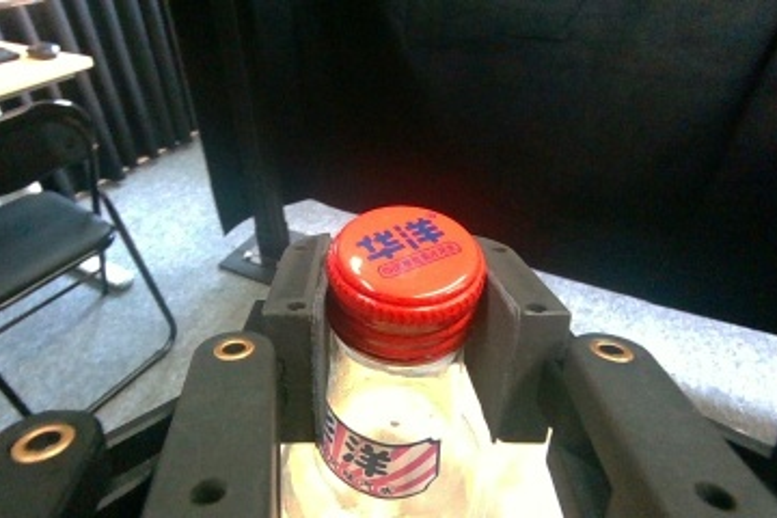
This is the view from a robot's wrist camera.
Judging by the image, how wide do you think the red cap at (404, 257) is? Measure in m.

Looks like 0.029 m.

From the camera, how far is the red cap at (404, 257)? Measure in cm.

Close to 9.0 cm.

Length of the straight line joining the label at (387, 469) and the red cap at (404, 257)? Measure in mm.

Just about 44 mm.

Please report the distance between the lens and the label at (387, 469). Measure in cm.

Estimated at 9.6 cm.

